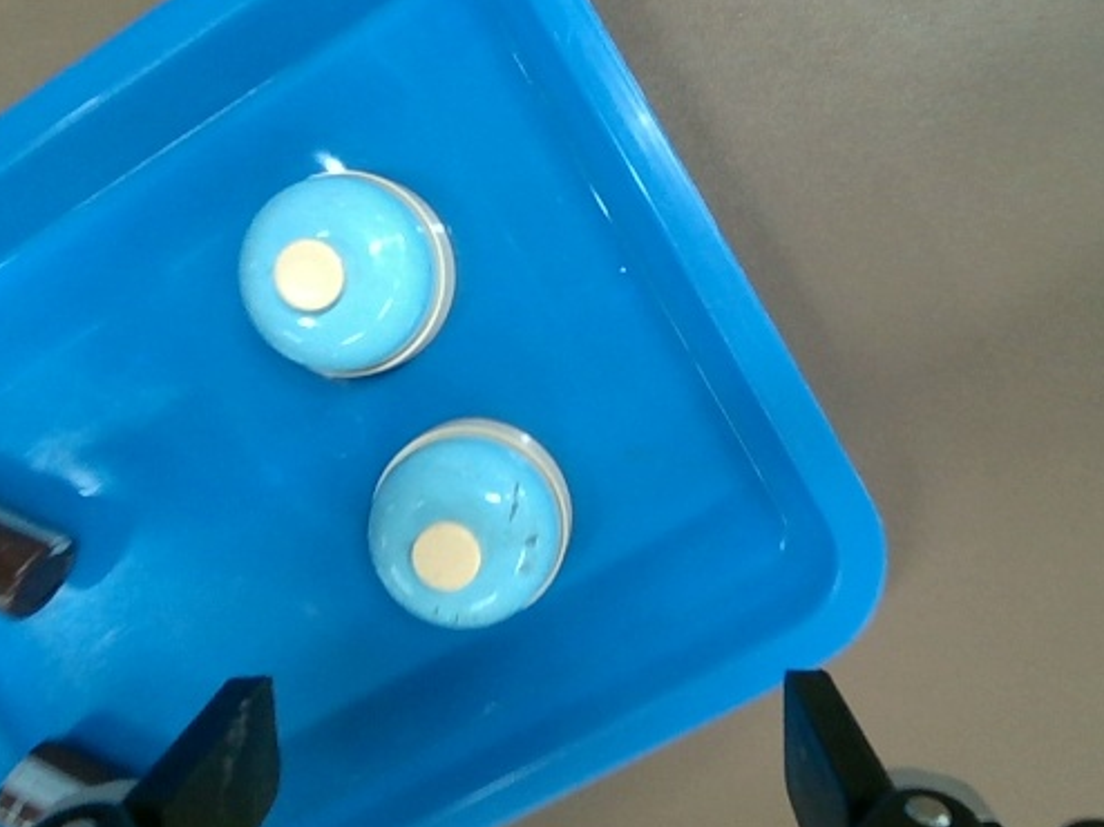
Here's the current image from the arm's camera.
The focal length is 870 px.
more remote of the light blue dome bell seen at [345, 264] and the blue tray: The blue tray
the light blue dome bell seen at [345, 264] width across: 0.062 m
